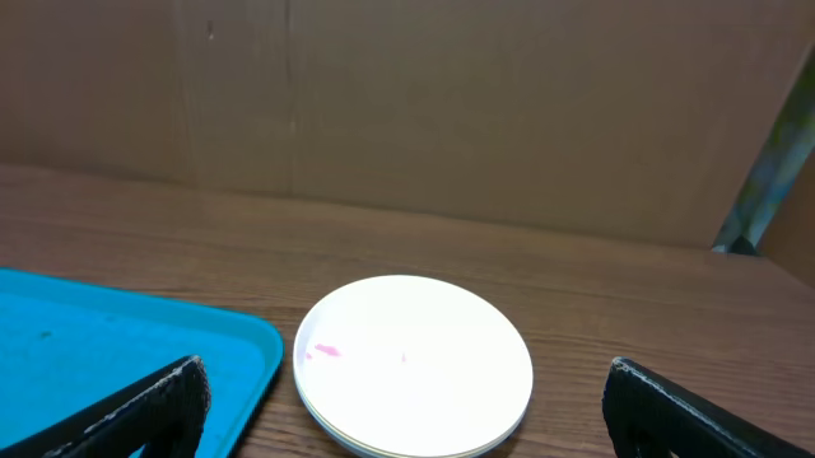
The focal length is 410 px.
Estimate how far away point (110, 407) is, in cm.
6.7
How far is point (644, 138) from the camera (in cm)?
54.9
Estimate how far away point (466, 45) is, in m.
0.516
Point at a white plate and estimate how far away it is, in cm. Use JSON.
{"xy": [406, 407], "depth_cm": 29.3}
